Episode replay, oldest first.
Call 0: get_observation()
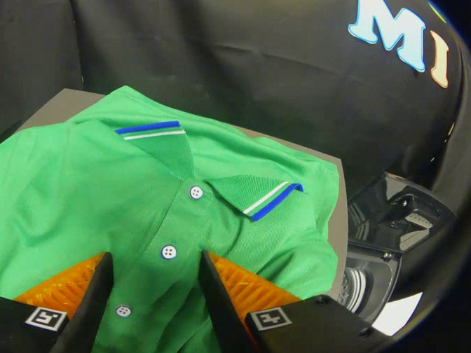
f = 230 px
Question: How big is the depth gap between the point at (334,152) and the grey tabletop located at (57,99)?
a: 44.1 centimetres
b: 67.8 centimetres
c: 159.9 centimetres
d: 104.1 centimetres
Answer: b

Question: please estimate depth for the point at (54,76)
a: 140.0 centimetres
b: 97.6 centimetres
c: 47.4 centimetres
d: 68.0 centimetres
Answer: c

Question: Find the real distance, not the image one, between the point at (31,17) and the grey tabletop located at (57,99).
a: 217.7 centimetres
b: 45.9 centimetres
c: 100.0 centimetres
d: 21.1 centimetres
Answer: b

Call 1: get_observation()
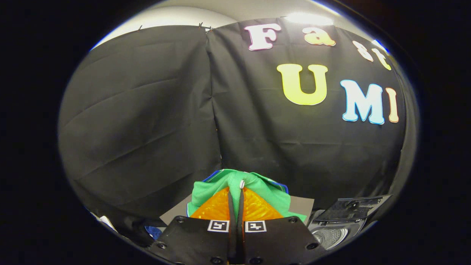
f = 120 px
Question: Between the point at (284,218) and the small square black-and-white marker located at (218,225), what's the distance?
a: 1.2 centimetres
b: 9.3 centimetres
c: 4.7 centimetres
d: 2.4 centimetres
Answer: c

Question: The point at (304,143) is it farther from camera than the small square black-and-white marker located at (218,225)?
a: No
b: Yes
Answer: b

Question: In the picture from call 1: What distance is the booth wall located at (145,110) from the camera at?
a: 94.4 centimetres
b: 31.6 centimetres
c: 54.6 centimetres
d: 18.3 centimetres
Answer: c

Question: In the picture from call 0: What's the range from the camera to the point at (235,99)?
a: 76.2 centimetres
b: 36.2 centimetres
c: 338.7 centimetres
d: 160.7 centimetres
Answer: a

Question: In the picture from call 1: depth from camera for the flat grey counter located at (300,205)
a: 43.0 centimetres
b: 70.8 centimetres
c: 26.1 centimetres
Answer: c

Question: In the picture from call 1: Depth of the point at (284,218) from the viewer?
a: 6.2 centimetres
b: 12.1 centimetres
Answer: a

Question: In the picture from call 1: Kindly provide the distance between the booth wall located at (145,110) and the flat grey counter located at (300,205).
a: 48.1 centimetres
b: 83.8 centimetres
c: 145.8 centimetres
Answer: b

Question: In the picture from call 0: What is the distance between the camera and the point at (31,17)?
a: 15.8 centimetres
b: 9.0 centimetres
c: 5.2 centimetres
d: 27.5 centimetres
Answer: d

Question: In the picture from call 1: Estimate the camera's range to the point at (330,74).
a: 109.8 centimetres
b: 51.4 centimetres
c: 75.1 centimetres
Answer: b

